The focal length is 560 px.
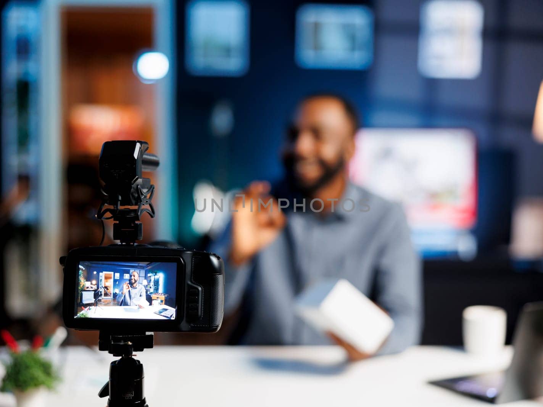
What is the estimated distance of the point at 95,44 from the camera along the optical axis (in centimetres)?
655

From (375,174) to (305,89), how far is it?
2.90ft

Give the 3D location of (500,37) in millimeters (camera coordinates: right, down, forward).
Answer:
(1679, -1219, 4101)

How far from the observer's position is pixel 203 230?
406cm

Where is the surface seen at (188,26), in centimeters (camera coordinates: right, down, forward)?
(-60, -127, 405)

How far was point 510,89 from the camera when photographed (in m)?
4.13

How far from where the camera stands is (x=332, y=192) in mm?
2079

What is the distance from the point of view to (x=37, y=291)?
162 inches

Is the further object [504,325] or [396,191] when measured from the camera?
[396,191]

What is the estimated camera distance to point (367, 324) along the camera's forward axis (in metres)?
1.24

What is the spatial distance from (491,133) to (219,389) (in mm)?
3547

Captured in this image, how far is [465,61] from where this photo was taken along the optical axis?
4.11 m

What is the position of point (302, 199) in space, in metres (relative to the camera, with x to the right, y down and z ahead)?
(0.11, -0.02, 2.08)

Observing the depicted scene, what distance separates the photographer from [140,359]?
1.29 meters

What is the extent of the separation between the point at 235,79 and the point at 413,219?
162cm

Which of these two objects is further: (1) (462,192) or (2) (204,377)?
(1) (462,192)

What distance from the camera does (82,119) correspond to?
6.31 metres

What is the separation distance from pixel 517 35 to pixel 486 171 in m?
1.02

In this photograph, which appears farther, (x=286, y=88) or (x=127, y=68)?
(x=127, y=68)

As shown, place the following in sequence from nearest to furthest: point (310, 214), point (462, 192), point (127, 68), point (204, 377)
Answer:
point (204, 377) < point (310, 214) < point (462, 192) < point (127, 68)

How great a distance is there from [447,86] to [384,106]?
49 cm

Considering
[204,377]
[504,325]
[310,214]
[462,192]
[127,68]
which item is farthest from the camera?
[127,68]

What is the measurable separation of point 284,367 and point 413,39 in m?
3.33
